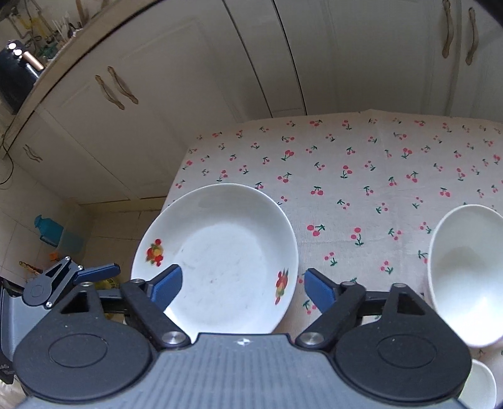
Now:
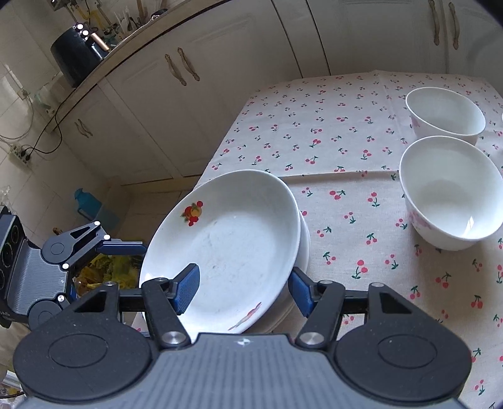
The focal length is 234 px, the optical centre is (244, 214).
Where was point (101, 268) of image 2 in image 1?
hidden
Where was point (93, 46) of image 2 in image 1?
[27, 65]
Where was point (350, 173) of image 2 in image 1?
hidden
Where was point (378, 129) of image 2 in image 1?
[371, 263]
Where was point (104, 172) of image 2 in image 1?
[62, 193]
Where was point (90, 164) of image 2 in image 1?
[46, 185]
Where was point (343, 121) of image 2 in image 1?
[319, 239]
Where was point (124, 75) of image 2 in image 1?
[59, 100]
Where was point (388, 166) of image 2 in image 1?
hidden
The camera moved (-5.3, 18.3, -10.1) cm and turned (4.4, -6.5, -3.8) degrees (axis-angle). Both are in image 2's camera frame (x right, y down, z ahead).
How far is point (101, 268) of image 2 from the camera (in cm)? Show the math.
Same point in image 1: hidden, so can't triangulate
Depth ≈ 102.9 cm
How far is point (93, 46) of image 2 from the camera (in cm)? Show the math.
Same point in image 1: (27, 65)
Lens distortion: too large to triangulate
Depth ≈ 70.0 cm
